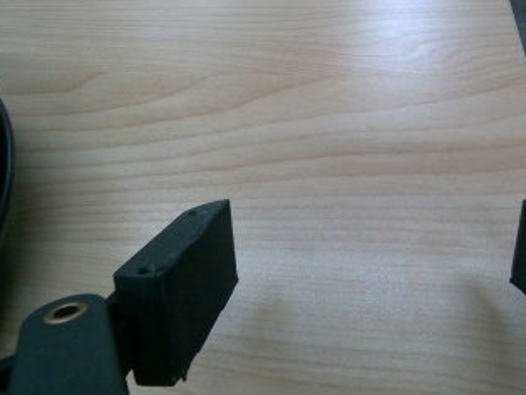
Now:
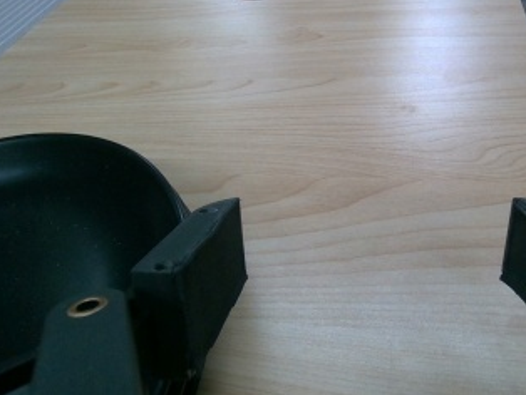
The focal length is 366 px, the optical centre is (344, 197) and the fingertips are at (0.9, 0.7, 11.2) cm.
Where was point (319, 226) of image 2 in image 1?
[198, 131]
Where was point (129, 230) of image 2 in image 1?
out of view
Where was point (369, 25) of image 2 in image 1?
out of view
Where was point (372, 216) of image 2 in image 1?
[267, 119]
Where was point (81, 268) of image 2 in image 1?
out of view
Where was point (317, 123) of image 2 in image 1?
[215, 14]
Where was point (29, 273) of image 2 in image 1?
out of view
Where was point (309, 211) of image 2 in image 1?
[188, 114]
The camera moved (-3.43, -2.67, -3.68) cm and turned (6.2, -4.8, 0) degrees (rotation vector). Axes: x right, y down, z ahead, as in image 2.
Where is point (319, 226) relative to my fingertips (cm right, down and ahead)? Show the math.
Same point in image 1: (198, 131)
Lens distortion: small
Corrected for the turn = (198, 131) rotated by (-6.2, 4.8, 0) degrees = (234, 173)
Parallax in x = 234 - 319 = -85 px
Pixels from centre = 234 - 344 = -110 px
Depth = (focal length * move right - pixels from centre * move ahead) / parallax = (366 * (-3.43) - (-110) * (-3.68)) / (-85) = (-1255.38 - 404.8) / (-85) = -1660.18 / (-85) = 19.5 cm
Right of the camera = (x - centre x) * depth / focal length = (319 - 344) * 19.5 / 366 = -1.3 cm
Down from the camera = (y - centre y) * depth / focal length = (226 - 197) * 19.5 / 366 = 1.5 cm
Offset = (right, down, depth) - fingertips = (-1.3, 1.5, 19.5) - (0.9, 0.7, 11.2) = (-2.2, 0.8, 8.3) cm
Would closing now pinch that exact spot? no
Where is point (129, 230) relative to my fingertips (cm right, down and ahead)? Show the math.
Same point in image 1: out of view, so can't triangulate
Estimated depth ≈ 18.5 cm
Right of the camera = (x - centre x) * depth / focal length = (129 - 344) * 18.5 / 366 = -10.9 cm
Down from the camera = (y - centre y) * depth / focal length = (230 - 197) * 18.5 / 366 = 1.7 cm
Offset = (right, down, depth) - fingertips = (-10.9, 1.7, 18.5) - (0.9, 0.7, 11.2) = (-11.8, 1.0, 7.3) cm
Would closing now pinch that exact spot? no
